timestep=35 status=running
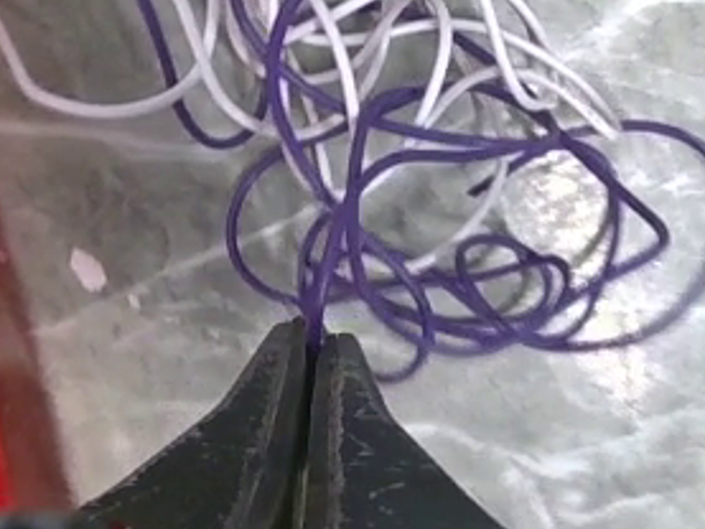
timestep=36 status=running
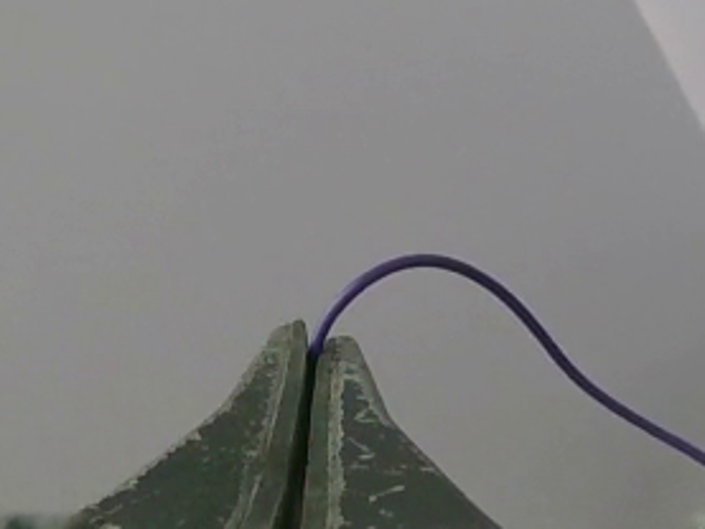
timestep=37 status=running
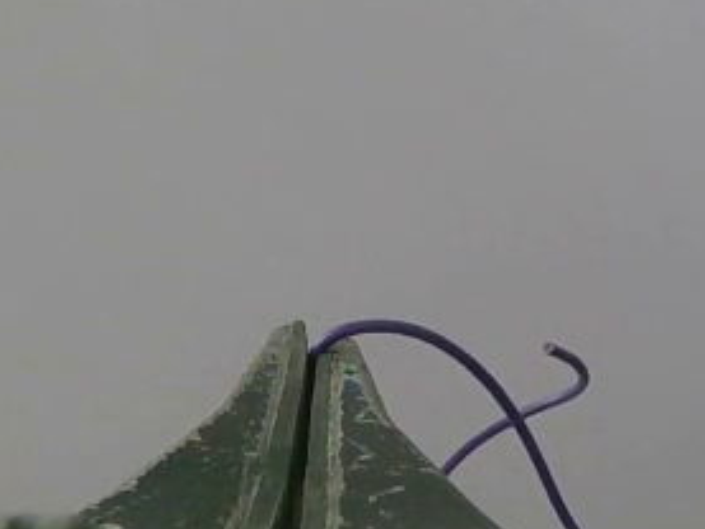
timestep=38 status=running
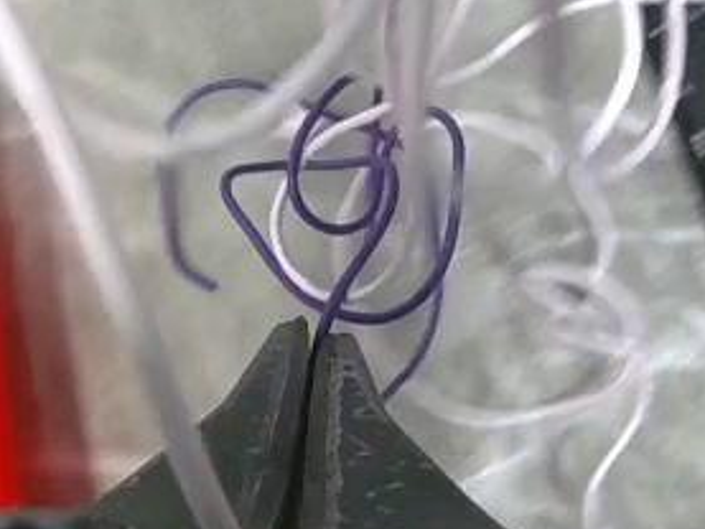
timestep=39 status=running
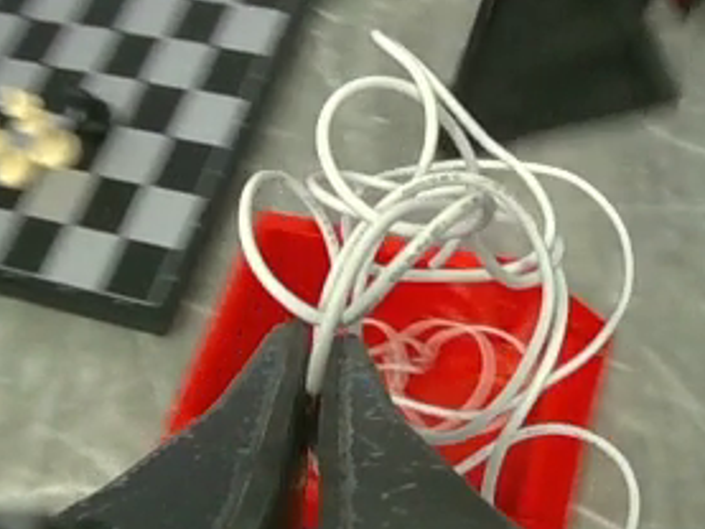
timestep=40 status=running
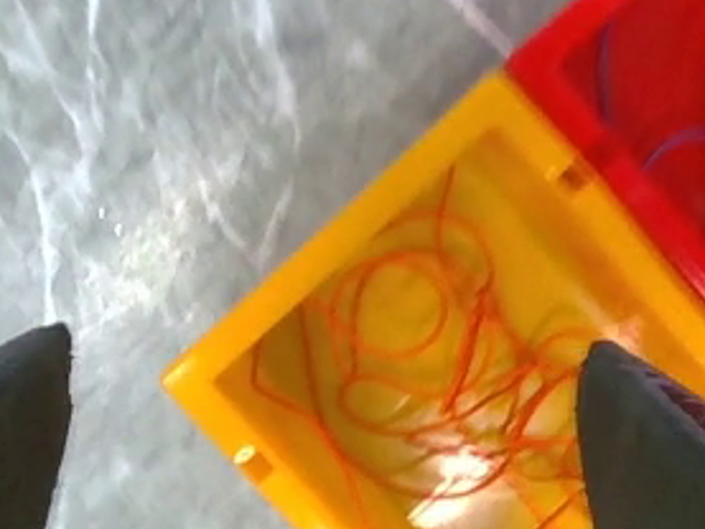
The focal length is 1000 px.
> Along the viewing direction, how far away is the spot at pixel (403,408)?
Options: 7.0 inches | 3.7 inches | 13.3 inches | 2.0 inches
13.3 inches
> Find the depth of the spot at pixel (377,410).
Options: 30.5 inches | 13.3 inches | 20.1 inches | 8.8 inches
13.3 inches
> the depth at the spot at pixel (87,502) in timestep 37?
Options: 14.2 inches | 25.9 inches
25.9 inches
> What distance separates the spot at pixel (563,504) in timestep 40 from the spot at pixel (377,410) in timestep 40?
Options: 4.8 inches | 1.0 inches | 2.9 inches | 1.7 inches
2.9 inches
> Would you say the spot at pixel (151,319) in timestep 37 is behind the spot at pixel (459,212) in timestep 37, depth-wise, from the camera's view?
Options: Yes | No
No
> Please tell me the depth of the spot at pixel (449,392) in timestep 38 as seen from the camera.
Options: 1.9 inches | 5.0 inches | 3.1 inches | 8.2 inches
8.2 inches
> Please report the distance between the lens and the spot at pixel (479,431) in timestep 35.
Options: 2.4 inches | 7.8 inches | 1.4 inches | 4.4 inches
7.8 inches
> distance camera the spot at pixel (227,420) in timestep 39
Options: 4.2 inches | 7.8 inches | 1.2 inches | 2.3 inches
4.2 inches
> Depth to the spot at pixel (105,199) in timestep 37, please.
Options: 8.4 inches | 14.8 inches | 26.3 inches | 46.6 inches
26.3 inches
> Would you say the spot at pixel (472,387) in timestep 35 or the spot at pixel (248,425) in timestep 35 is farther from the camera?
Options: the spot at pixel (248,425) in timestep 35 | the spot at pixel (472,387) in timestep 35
the spot at pixel (472,387) in timestep 35
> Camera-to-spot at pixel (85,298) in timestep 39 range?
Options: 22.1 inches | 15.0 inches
22.1 inches
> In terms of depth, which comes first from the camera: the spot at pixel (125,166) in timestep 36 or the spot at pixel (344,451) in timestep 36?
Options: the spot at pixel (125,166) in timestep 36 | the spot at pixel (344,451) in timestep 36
the spot at pixel (344,451) in timestep 36
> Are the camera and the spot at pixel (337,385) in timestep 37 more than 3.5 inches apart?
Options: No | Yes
Yes
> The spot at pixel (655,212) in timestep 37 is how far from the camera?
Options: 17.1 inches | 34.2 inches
34.2 inches
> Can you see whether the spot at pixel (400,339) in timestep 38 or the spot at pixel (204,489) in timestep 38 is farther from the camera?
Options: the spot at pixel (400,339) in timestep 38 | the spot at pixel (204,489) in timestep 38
the spot at pixel (400,339) in timestep 38
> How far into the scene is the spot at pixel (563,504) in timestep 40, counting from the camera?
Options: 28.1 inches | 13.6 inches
13.6 inches
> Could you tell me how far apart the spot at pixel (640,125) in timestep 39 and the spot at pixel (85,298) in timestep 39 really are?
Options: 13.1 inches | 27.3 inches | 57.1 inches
13.1 inches
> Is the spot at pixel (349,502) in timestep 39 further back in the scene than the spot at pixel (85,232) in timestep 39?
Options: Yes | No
No
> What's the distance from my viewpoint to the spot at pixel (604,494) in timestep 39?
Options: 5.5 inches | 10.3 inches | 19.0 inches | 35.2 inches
19.0 inches
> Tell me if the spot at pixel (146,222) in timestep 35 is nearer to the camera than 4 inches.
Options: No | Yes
No
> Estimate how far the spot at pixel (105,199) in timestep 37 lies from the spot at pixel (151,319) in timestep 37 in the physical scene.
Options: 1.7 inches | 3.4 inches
3.4 inches
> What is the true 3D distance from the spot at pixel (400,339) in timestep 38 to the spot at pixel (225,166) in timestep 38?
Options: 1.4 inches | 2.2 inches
2.2 inches
